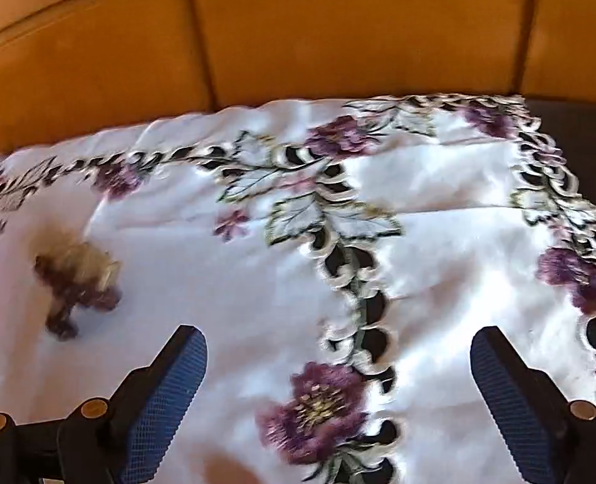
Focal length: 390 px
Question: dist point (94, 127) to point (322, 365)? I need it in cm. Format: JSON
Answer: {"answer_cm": 43.8}

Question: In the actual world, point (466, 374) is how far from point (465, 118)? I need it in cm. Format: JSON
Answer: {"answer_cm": 25.3}

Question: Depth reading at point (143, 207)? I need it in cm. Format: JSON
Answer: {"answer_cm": 30.6}

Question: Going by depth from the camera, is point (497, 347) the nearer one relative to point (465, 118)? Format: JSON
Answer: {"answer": true}

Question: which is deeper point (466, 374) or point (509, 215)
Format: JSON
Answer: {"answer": "point (509, 215)"}

